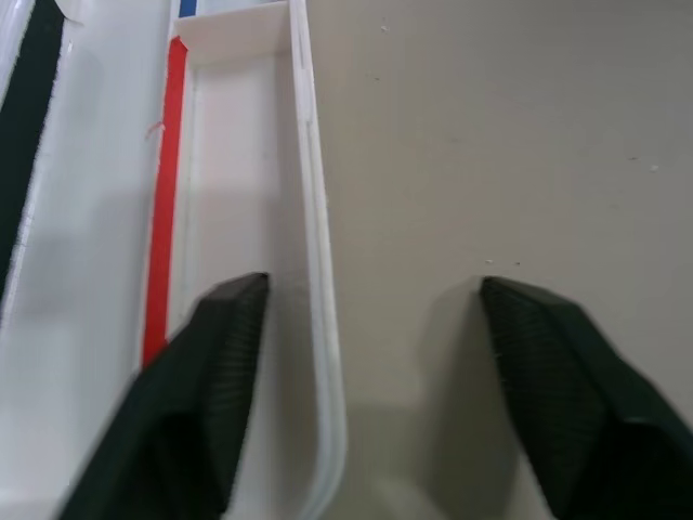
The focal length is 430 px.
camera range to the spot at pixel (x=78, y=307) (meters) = 0.11
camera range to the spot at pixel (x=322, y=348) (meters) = 0.09
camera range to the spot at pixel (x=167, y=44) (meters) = 0.13
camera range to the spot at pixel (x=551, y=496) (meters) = 0.07
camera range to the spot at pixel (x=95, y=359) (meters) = 0.10
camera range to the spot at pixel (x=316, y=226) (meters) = 0.10
